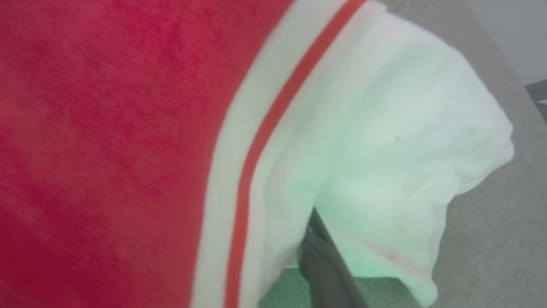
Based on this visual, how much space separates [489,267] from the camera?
164 mm

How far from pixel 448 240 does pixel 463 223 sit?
0.017 m

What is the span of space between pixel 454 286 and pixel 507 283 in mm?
56

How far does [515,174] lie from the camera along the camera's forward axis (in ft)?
0.598

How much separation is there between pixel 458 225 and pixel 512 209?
0.060m

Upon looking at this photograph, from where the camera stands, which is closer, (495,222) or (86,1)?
(86,1)

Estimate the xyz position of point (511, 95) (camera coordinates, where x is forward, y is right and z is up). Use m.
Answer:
(0.191, 0.179, 0.044)

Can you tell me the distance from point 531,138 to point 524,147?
0.016 metres

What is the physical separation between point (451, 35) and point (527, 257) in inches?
6.61

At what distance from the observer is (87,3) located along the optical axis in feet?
0.281

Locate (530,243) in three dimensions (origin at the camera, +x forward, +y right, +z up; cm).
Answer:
(18.4, 18.9, -6.6)

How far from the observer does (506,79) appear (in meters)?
0.191

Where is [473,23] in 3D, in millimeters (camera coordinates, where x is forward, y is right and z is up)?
(182, 142, 93)

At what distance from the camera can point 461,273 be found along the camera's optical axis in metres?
0.154

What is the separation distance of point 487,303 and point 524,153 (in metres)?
0.111

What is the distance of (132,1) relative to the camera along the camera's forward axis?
9.0 cm

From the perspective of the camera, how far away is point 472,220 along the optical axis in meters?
0.160

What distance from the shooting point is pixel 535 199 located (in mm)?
190

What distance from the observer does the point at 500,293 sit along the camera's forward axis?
0.167 metres
